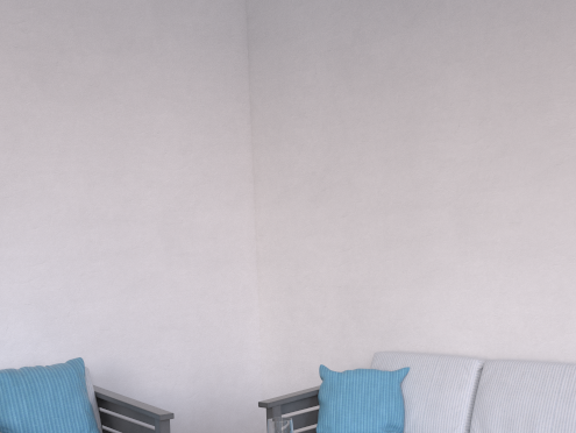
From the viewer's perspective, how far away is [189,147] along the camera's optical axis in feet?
18.7

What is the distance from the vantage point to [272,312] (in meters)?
5.87

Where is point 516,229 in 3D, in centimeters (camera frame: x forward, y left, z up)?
(461, -102, -6)

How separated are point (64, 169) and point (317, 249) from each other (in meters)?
1.40

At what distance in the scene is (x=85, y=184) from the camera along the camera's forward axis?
17.2 feet

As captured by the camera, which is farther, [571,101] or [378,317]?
[378,317]

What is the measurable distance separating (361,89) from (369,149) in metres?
0.32

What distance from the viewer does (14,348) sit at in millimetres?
4953

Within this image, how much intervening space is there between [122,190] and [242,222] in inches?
32.0

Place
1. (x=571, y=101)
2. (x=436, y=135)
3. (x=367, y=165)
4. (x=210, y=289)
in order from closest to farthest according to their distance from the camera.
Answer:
(x=571, y=101) → (x=436, y=135) → (x=367, y=165) → (x=210, y=289)

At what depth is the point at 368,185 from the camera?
17.4ft

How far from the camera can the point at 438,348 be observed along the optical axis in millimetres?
4954

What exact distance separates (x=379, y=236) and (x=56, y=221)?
1622mm

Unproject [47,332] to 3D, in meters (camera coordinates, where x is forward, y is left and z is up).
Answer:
(5.07, 1.19, -0.57)

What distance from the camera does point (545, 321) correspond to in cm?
450

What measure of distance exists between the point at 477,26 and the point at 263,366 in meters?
2.33

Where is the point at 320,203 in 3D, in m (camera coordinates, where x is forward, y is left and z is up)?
(5.56, -0.18, 0.07)

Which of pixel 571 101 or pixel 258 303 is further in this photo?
pixel 258 303

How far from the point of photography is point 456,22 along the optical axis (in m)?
4.85

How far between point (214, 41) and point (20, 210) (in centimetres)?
154

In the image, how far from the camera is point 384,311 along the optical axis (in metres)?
5.22

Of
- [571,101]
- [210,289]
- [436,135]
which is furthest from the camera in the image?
[210,289]

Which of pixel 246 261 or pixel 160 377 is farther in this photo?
pixel 246 261
